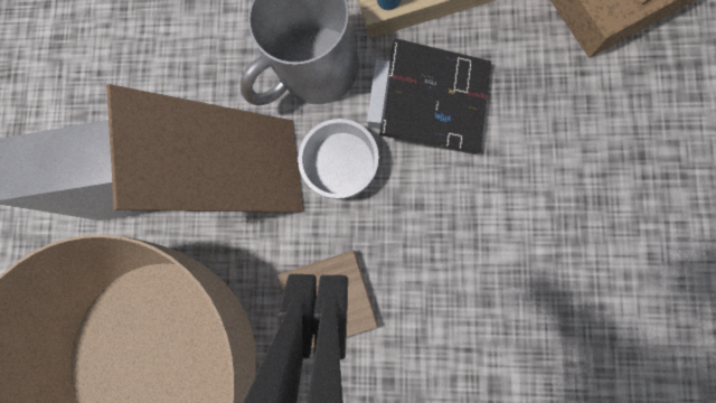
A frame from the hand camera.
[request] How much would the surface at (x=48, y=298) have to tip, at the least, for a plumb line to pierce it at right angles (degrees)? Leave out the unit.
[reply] 79
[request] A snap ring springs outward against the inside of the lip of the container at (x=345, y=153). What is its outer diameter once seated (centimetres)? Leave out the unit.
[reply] 5.8
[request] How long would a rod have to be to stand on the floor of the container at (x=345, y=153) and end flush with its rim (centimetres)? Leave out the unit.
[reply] 2.2
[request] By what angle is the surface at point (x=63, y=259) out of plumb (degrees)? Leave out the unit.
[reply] 5
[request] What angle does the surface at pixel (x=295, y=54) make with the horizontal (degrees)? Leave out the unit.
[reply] 0
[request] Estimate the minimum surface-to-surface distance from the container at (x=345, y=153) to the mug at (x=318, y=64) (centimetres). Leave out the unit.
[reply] 2.3
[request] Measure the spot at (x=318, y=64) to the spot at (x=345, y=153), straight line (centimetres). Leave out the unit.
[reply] 8.8
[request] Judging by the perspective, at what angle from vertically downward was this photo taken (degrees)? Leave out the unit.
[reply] 10
